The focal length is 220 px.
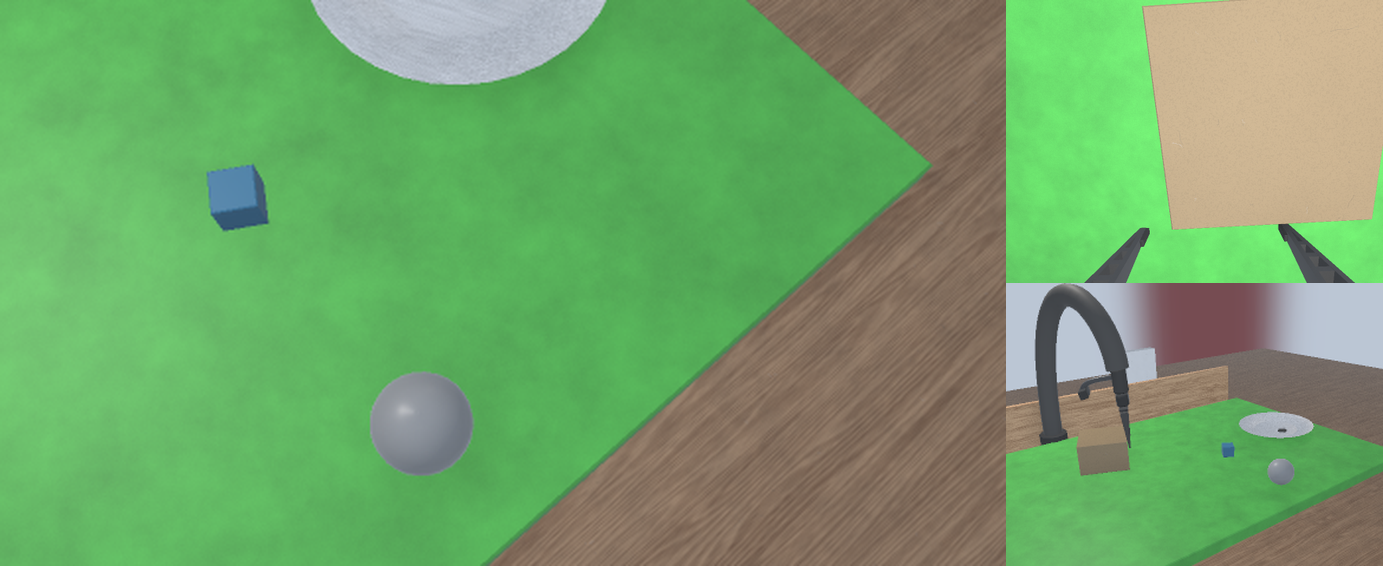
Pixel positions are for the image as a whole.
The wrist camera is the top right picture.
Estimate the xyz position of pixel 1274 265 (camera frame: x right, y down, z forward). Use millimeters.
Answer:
(96, 148, 250)

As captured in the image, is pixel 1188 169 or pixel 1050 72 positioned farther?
pixel 1050 72

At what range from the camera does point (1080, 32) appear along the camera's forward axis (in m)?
0.20

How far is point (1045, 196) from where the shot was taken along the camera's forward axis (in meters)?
0.25

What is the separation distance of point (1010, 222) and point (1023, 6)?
0.739ft

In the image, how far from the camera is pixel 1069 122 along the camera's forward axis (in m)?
0.23

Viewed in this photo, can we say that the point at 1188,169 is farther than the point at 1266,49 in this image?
Yes

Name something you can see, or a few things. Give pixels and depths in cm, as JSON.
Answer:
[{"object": "box", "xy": [1271, 108], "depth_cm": 12.0}]

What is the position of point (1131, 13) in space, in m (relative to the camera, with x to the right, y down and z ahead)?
(-0.053, -0.111, 0.195)

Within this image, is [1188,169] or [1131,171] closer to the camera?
[1188,169]

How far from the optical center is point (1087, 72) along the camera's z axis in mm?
213

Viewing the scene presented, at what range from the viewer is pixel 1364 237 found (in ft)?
0.75

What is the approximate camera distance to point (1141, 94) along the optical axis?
213 millimetres

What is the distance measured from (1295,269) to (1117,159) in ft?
0.79

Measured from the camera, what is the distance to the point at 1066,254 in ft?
0.90

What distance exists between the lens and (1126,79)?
8.29 inches

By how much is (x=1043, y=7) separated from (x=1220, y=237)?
0.28m

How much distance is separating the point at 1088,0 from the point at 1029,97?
10.7cm
